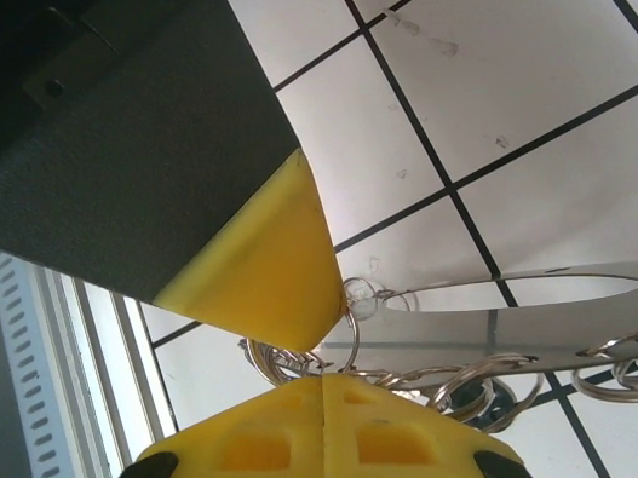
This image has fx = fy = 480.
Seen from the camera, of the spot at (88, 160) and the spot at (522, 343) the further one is the spot at (522, 343).
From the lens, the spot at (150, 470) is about 6.1 centimeters away.
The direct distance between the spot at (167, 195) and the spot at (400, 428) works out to 5.0 centimeters.
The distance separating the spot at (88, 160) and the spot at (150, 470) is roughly 4.6 centimeters.
